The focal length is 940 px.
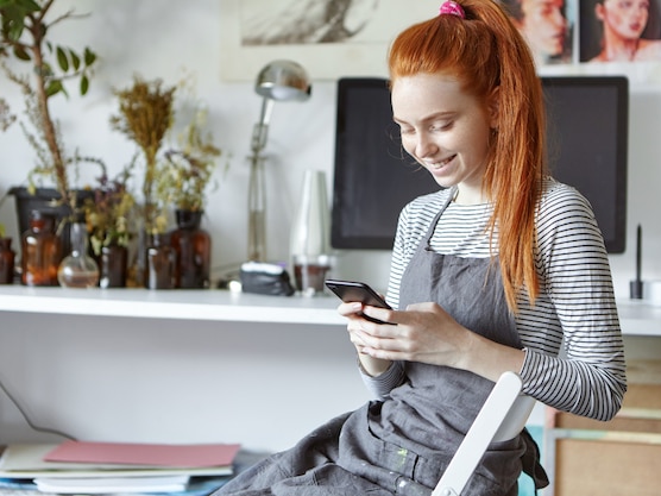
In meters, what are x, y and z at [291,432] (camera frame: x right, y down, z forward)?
(-0.09, 0.45, 2.31)

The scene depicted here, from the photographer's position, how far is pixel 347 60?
2244 mm

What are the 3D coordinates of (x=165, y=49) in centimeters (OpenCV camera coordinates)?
(-41, -50, 236)

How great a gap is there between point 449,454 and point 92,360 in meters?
1.49

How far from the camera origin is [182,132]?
92.3 inches

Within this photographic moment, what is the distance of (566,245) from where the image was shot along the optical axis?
3.60 ft

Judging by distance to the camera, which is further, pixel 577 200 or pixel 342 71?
pixel 342 71

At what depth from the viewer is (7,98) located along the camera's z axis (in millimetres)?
2439

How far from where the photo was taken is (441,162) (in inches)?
45.8

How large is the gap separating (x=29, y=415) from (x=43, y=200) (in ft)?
1.87

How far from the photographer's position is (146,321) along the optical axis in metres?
2.37

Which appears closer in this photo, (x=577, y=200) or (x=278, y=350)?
(x=577, y=200)

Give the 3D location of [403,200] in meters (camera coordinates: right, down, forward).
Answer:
(0.16, -0.11, 2.11)

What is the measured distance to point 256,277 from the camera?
204cm

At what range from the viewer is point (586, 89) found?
6.69 feet

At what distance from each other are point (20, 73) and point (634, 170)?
153 centimetres

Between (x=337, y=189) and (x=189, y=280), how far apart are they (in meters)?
0.40

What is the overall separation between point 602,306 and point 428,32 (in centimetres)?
39

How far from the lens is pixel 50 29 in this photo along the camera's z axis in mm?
2395

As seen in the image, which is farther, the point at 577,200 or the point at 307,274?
the point at 307,274

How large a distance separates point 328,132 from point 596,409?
133 centimetres
